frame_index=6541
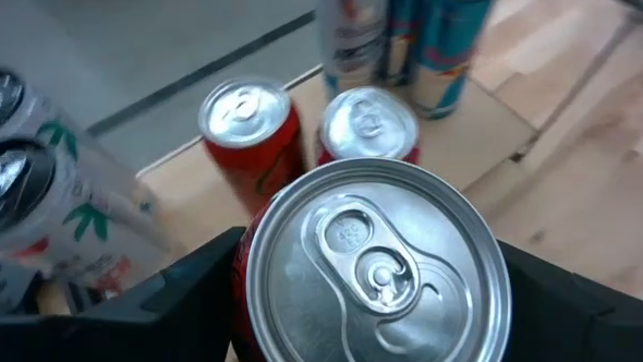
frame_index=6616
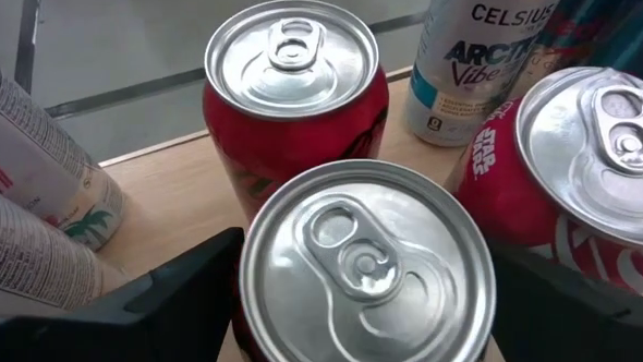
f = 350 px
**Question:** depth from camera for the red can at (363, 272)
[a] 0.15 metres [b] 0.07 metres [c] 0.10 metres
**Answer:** b

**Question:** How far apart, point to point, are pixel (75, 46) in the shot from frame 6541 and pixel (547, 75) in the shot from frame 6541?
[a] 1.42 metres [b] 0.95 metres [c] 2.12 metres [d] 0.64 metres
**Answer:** c

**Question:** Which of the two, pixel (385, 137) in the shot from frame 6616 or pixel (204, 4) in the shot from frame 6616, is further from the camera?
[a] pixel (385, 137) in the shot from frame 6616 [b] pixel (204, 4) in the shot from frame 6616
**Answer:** b

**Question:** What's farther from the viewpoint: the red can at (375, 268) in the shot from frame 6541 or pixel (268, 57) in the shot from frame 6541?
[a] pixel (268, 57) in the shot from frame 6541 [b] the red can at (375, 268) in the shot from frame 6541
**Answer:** a

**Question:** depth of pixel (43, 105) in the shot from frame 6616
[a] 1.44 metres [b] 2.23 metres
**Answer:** a

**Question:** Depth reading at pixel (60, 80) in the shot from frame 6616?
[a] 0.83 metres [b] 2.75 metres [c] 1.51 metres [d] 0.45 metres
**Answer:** c

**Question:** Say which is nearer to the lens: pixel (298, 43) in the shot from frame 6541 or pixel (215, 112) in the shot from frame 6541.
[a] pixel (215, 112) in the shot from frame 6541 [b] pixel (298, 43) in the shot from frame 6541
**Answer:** a

